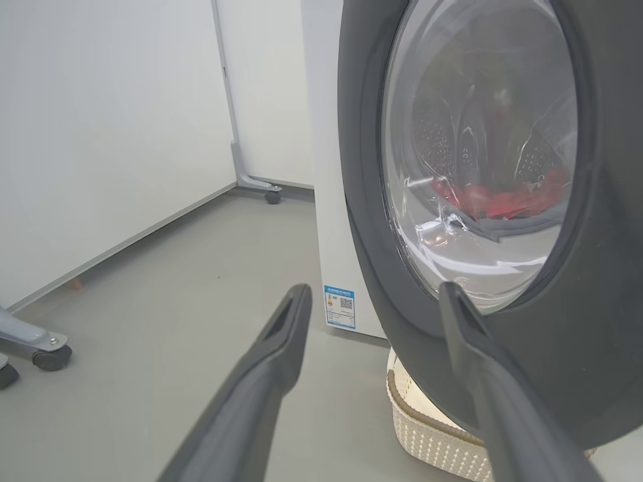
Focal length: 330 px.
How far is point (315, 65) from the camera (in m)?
0.455
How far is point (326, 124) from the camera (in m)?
0.494
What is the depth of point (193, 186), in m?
1.058
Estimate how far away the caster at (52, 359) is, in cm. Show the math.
True size ≈ 6.5 cm
Edge pixels: (33, 363), (70, 356)
Size in the image = √((70 − 33)² + (363 − 356)²) = 38 px
Depth = focal length × true size / size in the image = 330 × 6.5 / 38 = 56.4 cm
